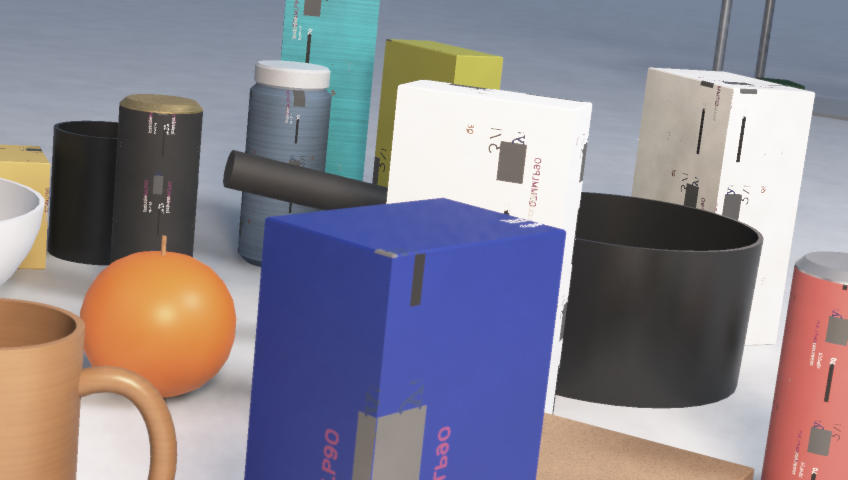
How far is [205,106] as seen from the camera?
6.267 ft

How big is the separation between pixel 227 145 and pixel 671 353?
0.854 meters

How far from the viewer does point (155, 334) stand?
0.777 m

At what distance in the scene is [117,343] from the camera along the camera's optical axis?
30.71 inches

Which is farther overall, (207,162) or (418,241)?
(207,162)

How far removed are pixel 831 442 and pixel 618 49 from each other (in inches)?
112.81

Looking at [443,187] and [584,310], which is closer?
[443,187]

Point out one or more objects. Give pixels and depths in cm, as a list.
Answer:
- can [156, 174]: 95.8 cm

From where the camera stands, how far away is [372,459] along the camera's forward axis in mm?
503

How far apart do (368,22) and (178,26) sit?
1.848m

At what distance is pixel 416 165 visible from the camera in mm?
774

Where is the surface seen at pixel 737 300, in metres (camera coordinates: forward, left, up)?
(0.899, -0.186, -0.036)

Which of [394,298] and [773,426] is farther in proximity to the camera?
[773,426]

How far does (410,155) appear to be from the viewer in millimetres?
774

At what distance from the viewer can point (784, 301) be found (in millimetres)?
1186

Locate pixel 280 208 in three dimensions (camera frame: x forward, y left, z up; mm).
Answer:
(1106, 105, 23)

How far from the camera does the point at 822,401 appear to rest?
675mm

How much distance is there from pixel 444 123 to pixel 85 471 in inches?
9.59
